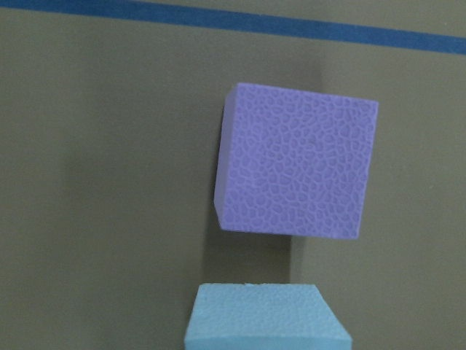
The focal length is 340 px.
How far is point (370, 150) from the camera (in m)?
0.143
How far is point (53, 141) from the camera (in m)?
0.184
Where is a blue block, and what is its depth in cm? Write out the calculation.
Position in the image: (266, 317)
Endpoints: (190, 316), (336, 316)
Size in the image = 336 - 190 = 146 px
True size ≈ 5.7 cm
Distance from the camera = focal length × true size / size in the image = 340 × 5.7 / 146 = 13.3 cm
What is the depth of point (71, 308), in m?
0.197
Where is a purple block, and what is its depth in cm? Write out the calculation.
Position in the image: (298, 161)
Endpoints: (286, 234), (303, 91)
Size in the image = √((303 - 286)² + (234 - 91)²) = 144 px
True size ≈ 5.9 cm
Distance from the camera = focal length × true size / size in the image = 340 × 5.9 / 144 = 13.9 cm
